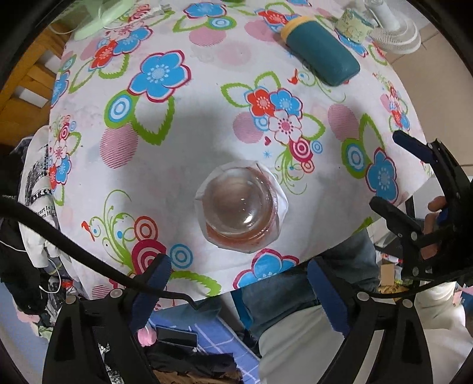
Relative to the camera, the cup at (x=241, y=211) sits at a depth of 0.121 m.
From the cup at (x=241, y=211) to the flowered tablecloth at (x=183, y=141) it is 0.114 m.
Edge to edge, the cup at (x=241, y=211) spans 0.062 m.
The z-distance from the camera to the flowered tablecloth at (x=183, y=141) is 0.182 m.
